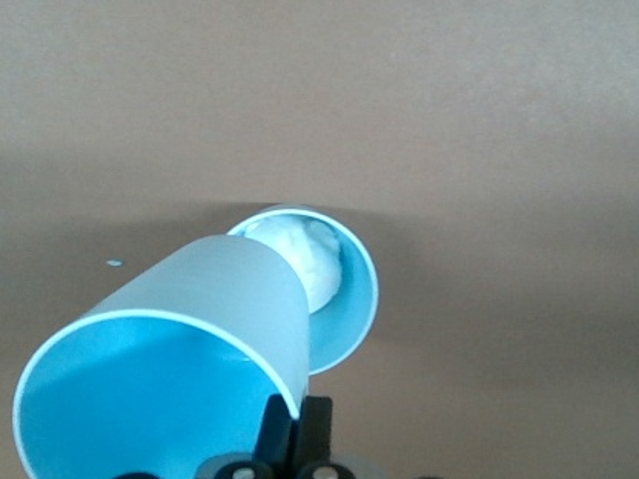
* **pixel of the blue cup:** <157, 390>
